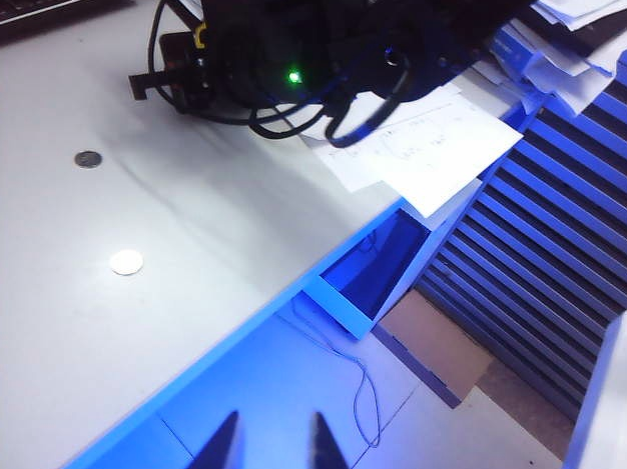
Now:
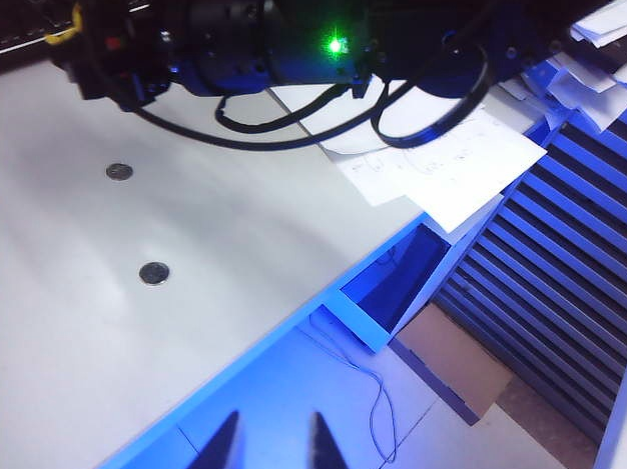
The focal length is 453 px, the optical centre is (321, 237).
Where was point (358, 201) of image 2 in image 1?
[335, 187]
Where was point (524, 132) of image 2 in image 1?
[500, 117]
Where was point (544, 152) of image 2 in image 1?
[520, 136]
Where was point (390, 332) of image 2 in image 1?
[372, 319]
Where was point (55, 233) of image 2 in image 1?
[22, 223]
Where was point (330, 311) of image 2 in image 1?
[312, 299]
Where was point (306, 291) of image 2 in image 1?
[284, 278]
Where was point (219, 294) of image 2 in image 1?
[194, 283]
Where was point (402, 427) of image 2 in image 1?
[385, 412]
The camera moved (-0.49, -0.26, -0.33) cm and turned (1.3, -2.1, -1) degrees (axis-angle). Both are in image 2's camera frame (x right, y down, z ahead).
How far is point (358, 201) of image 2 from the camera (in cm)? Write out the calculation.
Same point in image 1: (335, 187)
Lens distortion: small
Corrected for the turn = (335, 187) rotated by (-1.3, 2.1, 1) degrees = (352, 198)
Disparity in x = 352 - 358 = -6 px, too small to triangulate
Depth ≈ 40.0 cm
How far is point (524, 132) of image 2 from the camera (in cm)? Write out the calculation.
Same point in image 1: (500, 117)
Lens distortion: small
Corrected for the turn = (500, 117) rotated by (-1.3, 2.1, 1) degrees = (520, 129)
Disparity in x = 520 - 524 = -4 px, too small to triangulate
Depth ≈ 54.3 cm
